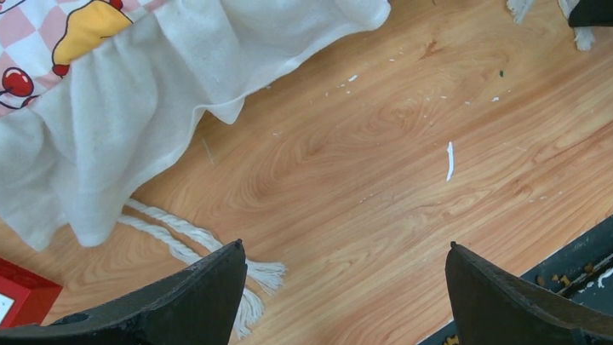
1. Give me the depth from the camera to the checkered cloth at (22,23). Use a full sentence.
The checkered cloth at (22,23) is at a depth of 16.2 cm.
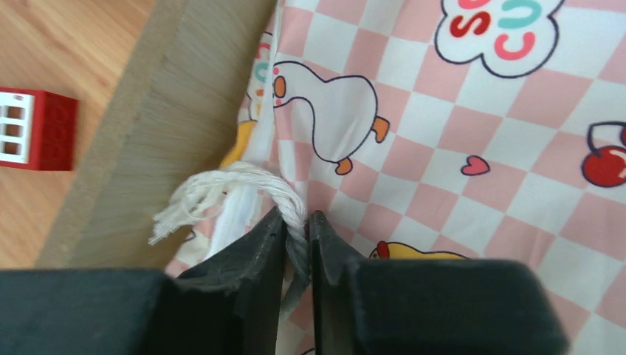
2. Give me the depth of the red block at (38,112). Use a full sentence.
The red block at (38,112) is at a depth of 24.9 cm.
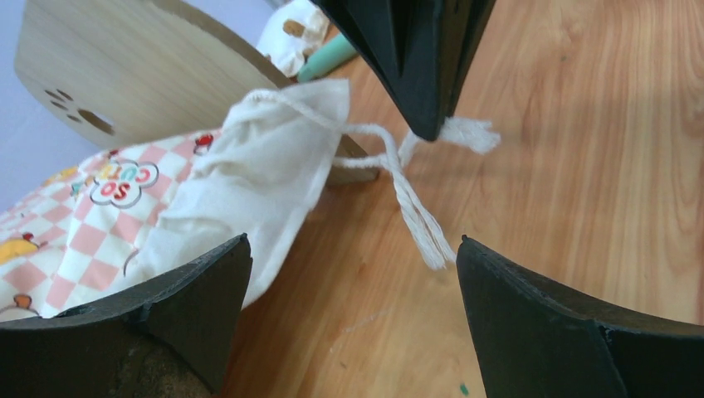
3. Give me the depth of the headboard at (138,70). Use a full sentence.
The headboard at (138,70) is at a depth of 28.4 cm.
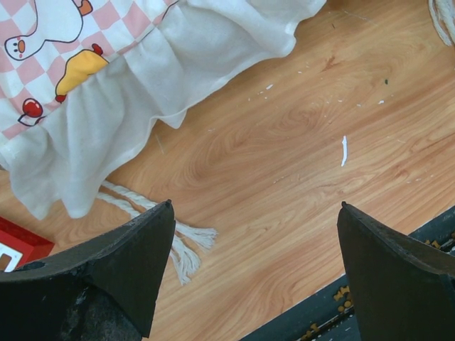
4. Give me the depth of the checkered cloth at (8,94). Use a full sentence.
The checkered cloth at (8,94) is at a depth of 19.4 cm.
